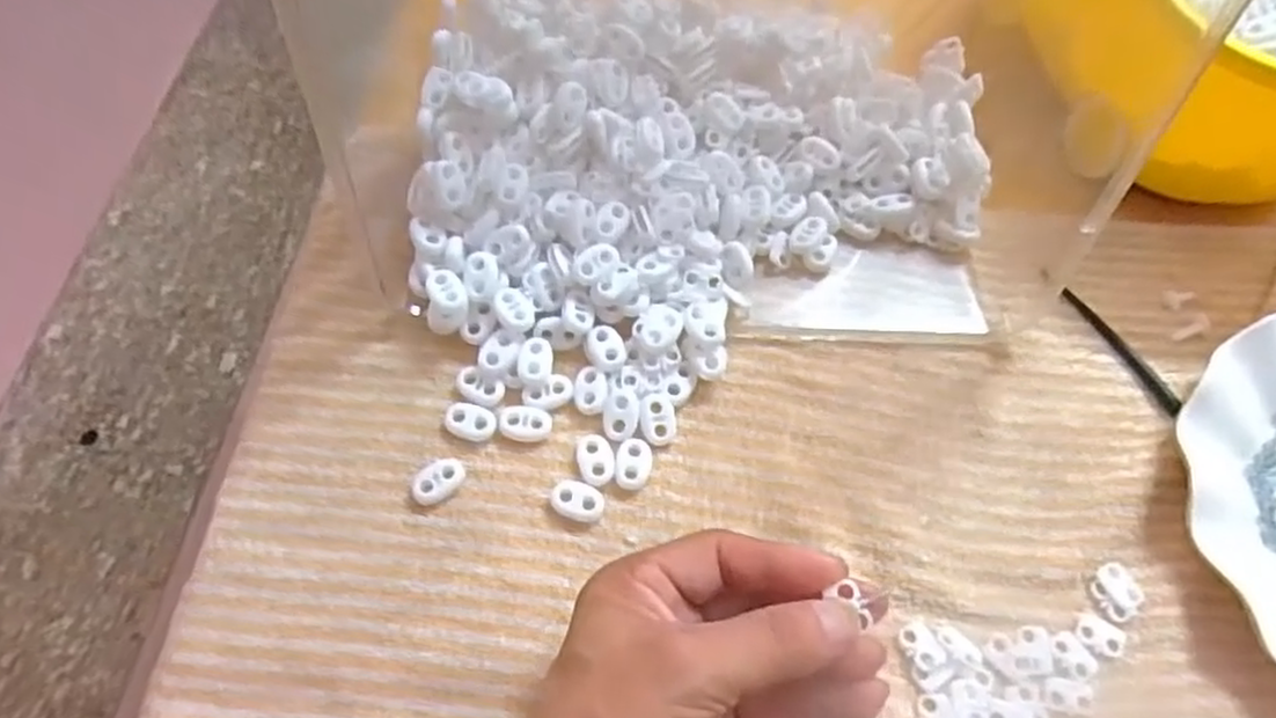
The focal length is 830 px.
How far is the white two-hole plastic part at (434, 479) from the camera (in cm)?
34.9
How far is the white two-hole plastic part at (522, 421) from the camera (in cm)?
35.9
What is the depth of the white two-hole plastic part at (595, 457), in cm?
35.3
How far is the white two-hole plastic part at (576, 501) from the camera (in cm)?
34.6
